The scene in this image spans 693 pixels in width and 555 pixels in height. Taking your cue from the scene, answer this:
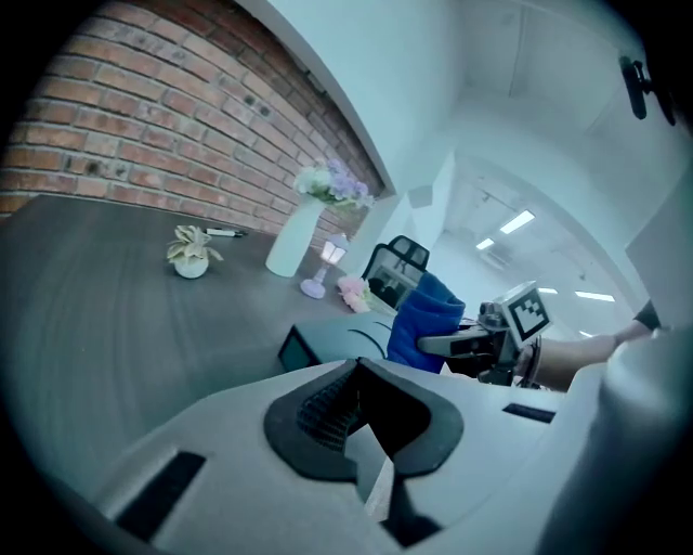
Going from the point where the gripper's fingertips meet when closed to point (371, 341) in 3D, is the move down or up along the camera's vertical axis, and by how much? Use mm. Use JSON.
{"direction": "down", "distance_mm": 57}

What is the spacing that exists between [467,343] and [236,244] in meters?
0.617

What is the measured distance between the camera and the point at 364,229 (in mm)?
1362

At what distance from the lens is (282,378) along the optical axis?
8.0 cm

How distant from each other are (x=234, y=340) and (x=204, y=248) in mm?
170

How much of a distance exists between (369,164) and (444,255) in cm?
506.6

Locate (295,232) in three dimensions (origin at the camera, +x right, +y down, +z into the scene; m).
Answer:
(-0.155, -0.127, 0.426)

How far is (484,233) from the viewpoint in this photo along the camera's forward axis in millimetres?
3931

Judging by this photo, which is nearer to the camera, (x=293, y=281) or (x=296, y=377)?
(x=296, y=377)

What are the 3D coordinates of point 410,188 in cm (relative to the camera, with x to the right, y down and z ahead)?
(47.4, -72.9, 117.7)

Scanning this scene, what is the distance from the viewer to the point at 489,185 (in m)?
2.179

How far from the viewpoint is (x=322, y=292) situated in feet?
1.542

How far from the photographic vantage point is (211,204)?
45.6 cm

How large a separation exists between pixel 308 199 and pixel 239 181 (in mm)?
359

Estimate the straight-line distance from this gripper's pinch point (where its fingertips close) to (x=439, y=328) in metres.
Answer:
0.158

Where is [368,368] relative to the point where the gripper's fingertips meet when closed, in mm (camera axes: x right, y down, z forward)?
(2, 1, -17)

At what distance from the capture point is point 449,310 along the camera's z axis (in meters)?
0.210

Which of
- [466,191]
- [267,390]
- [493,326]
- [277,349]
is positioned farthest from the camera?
[466,191]

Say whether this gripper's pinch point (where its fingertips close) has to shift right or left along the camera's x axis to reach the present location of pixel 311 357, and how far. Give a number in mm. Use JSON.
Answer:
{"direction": "left", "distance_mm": 57}

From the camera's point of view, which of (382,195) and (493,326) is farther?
(382,195)

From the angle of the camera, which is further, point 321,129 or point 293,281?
point 321,129

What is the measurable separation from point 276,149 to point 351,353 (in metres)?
0.752

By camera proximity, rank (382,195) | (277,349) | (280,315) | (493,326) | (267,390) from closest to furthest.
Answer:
(267,390) < (493,326) < (277,349) < (280,315) < (382,195)

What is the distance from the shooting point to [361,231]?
4.509 ft

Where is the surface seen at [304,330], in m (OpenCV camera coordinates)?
(-0.063, 0.069, 0.209)

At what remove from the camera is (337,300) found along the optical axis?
0.512 m

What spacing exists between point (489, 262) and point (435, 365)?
20.075ft
